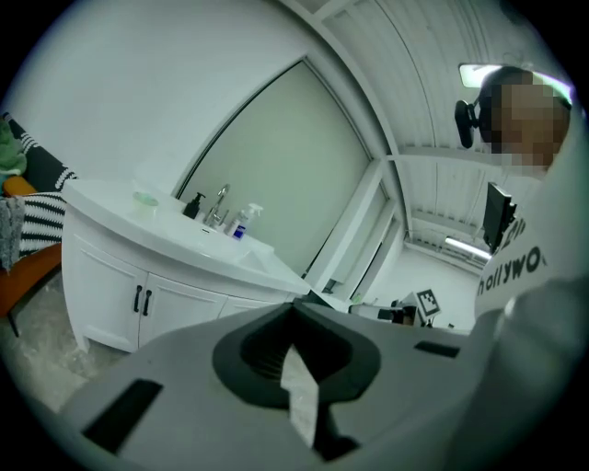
Can you measure the spot at (244, 225) to the spot at (294, 156)? Give it in inches. Reply in plain English.
Answer:
Roughly 30.7 in in a straight line.
Can you measure the spot at (332, 140) to the spot at (283, 208)? Give it in inches. Reply in plain English.
Answer:
Roughly 36.5 in in a straight line.
Can you measure the spot at (223, 239) to the spot at (372, 250)? Give it in inches. Reply in plain English.
Answer:
Roughly 92.7 in in a straight line.
Let me know the depth of the spot at (244, 225). Give it in inches. Reply in plain English.
Answer:
Around 31.9 in.
depth of the spot at (245, 115)
Give it in inches. Reply in plain English.
Answer:
Around 31.4 in.
Camera distance of the spot at (332, 140)? Give it in inches. Reply in plain English.
Answer:
That's 50.5 in.
